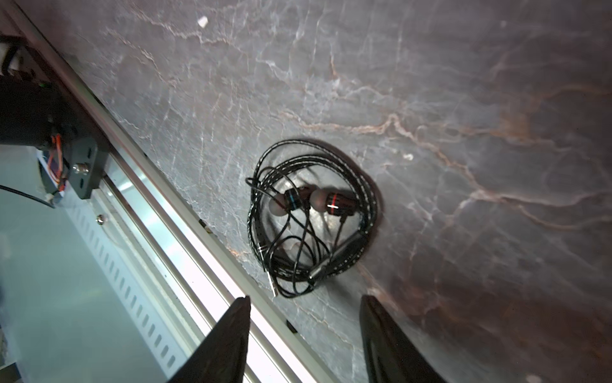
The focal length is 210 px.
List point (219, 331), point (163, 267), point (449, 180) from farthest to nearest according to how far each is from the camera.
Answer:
point (163, 267)
point (449, 180)
point (219, 331)

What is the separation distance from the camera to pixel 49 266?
0.284 m

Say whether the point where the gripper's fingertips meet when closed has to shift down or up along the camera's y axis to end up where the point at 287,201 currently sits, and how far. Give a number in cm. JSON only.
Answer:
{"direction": "up", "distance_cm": 4.4}

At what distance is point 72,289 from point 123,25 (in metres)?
0.288

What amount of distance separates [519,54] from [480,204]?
5.7cm

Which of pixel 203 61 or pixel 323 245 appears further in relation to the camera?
pixel 203 61

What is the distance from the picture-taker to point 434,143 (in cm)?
9.9

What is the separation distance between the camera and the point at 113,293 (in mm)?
224

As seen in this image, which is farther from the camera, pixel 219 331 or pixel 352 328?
pixel 352 328

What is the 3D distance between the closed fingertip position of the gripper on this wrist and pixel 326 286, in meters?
0.034

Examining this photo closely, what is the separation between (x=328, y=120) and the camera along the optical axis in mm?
118

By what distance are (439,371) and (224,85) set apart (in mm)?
195

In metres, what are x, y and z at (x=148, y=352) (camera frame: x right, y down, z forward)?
(-0.145, 0.147, 0.204)

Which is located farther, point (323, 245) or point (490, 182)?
point (323, 245)

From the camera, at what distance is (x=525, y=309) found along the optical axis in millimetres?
89

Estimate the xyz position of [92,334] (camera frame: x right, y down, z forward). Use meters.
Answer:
(-0.242, 0.159, 0.248)

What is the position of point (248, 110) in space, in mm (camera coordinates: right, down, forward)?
(-34, -46, 139)

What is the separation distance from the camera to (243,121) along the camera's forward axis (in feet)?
0.465

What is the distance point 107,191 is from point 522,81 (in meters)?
0.318

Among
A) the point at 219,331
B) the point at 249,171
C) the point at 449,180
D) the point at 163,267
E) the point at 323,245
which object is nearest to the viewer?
the point at 219,331

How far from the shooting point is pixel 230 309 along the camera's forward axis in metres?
0.083

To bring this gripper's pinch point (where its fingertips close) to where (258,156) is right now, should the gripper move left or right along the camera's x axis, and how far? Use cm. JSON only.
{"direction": "left", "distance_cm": 2.8}

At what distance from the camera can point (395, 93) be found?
0.104 meters

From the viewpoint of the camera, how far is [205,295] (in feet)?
0.559

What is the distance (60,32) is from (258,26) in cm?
27.0

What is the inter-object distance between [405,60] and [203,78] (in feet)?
0.429

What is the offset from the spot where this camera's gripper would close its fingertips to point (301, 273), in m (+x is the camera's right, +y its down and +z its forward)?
(-0.001, -0.004, 0.030)
